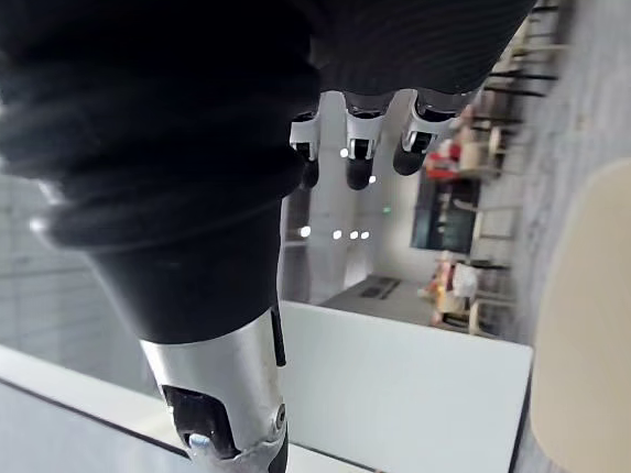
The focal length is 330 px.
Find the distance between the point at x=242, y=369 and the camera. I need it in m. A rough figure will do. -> I'd estimate 0.07 m.
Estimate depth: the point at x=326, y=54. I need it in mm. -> The depth is 66 mm.
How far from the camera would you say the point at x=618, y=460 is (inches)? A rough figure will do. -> 14 in.
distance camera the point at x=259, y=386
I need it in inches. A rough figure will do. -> The camera is 3 in from the point at x=259, y=386.
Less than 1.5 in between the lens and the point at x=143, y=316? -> No.
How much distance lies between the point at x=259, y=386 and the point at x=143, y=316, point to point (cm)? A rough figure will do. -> About 3 cm, straight-line.
